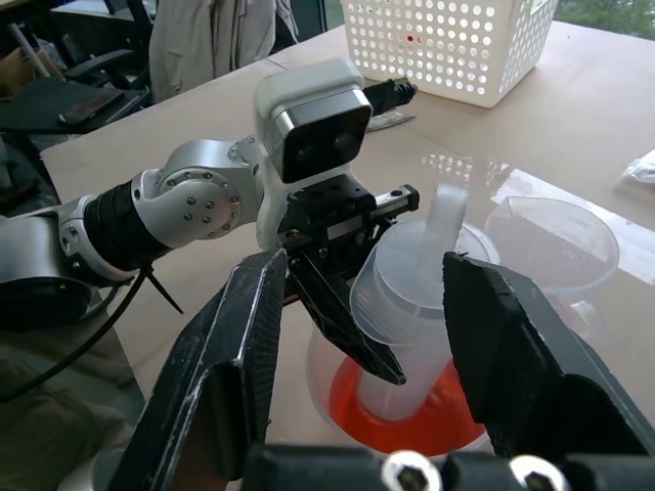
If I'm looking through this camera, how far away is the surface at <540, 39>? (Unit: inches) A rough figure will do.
20 inches

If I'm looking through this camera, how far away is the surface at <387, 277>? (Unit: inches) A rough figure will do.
5 inches

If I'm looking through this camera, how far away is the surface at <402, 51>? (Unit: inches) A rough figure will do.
19 inches

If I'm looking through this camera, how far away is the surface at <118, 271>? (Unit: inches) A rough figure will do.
11 inches

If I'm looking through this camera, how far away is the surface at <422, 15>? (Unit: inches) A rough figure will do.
18 inches

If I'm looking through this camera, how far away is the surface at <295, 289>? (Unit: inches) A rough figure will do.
8 inches

